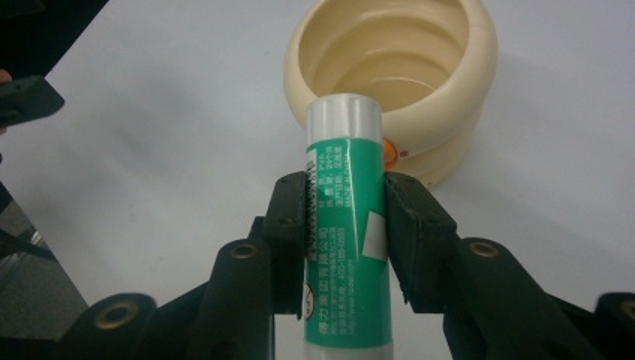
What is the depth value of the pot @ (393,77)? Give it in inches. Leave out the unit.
9.6

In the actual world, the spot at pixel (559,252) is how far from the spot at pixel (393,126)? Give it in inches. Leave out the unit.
5.4

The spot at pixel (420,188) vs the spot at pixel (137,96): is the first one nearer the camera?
yes

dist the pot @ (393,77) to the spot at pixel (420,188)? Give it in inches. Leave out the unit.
6.9

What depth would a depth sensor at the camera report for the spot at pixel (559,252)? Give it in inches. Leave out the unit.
7.4

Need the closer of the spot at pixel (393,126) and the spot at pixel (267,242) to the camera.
spot at pixel (267,242)

